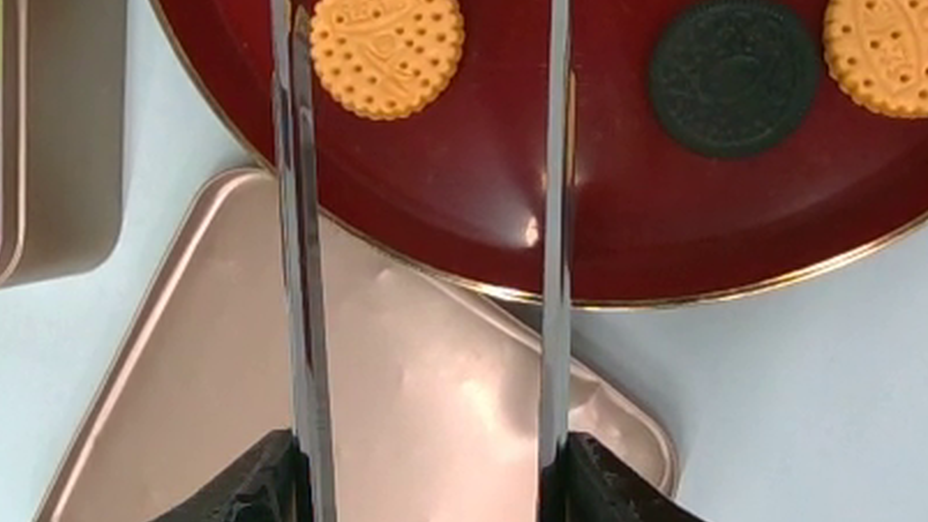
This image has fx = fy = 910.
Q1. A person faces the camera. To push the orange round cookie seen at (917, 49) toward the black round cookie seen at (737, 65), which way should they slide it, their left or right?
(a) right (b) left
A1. (a) right

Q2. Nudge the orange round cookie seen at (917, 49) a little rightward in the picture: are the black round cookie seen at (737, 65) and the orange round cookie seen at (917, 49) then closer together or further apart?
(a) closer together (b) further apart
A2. (b) further apart

